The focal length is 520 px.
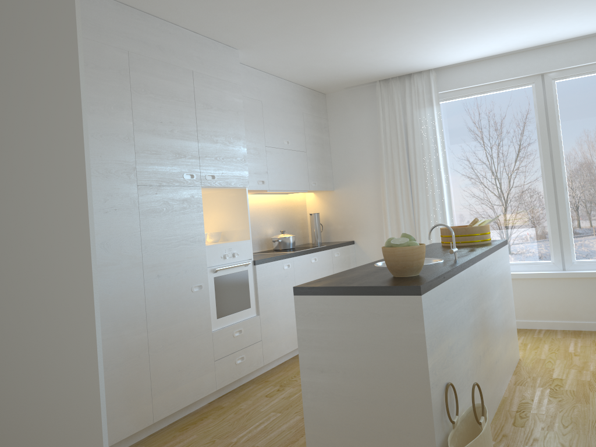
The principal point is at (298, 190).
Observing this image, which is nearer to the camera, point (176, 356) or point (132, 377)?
point (132, 377)

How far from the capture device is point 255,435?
120 inches

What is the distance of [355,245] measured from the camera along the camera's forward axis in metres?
5.93

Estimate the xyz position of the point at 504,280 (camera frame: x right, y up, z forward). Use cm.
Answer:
(155, -67, 386)

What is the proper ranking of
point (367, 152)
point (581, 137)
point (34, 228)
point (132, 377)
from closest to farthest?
point (34, 228) → point (132, 377) → point (581, 137) → point (367, 152)

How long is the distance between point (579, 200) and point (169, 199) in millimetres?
3822

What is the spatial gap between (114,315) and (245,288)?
1.30 meters

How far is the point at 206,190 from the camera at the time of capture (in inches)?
158

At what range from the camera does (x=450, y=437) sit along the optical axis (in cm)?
214

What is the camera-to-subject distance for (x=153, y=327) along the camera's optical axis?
320 cm

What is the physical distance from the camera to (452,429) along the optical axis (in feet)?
7.24

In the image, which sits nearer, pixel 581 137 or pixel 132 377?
pixel 132 377

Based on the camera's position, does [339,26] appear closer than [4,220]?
No

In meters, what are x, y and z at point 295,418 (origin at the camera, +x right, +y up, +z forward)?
(-0.01, -1.44, 3.26)

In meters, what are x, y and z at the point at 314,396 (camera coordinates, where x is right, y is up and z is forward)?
(0.07, -0.93, 2.32)

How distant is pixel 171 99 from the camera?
354 cm

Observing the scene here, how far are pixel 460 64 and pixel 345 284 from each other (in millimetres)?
3791

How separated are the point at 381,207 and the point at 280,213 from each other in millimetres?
1131

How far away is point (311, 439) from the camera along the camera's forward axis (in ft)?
7.64

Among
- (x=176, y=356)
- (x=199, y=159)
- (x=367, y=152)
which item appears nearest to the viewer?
(x=176, y=356)

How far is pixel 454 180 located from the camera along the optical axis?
547cm

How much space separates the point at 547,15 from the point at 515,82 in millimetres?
1103

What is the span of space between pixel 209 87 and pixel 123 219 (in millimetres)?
1332
